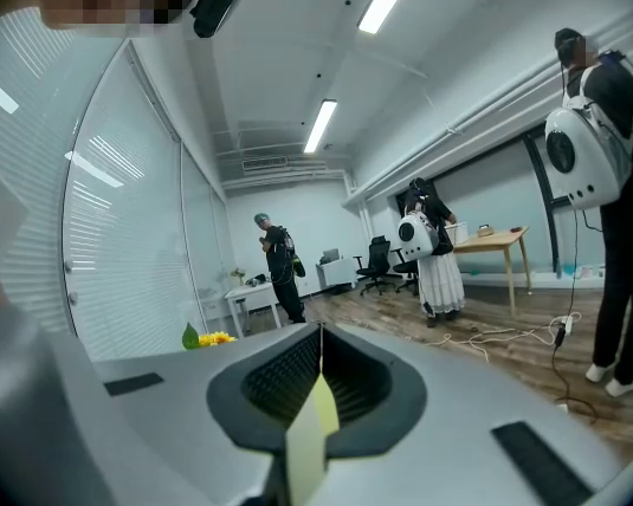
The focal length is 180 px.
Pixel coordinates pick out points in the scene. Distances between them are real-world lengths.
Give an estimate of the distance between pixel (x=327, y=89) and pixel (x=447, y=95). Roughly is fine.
Best guess: 157 cm.
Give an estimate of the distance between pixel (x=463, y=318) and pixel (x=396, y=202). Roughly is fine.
Best guess: 244 cm.
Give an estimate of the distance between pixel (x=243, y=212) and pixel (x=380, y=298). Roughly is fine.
Best guess: 293 cm.
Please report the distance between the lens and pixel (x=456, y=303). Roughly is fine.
About 141 cm from the camera.
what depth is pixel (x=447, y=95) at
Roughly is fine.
I'd say 138 cm.
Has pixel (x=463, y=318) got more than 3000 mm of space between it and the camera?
No
